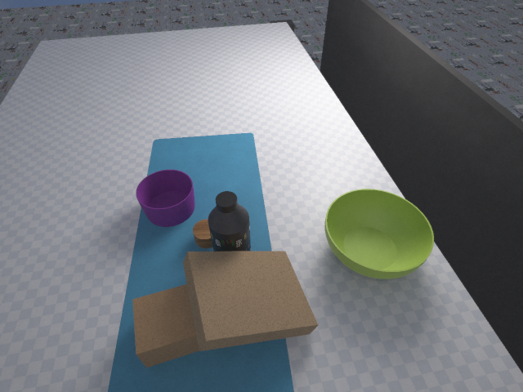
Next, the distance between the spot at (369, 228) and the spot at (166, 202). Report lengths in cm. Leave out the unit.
38.0

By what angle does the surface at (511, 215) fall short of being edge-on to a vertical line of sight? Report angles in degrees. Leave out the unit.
0

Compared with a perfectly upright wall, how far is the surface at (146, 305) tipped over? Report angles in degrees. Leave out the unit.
90

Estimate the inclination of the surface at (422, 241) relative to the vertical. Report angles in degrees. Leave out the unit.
23

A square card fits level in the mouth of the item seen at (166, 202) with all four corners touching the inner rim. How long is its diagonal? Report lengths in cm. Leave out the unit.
9.6

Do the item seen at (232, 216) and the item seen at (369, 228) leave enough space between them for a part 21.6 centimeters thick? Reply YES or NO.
NO.

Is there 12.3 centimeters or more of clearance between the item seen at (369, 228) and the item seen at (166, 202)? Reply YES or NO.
YES.

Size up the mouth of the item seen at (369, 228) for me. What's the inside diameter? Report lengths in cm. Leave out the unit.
15.9

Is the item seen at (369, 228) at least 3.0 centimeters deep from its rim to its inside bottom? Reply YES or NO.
YES.

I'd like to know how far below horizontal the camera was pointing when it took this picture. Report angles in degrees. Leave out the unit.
47

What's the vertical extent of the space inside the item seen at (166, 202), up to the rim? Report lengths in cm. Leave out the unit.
5.1

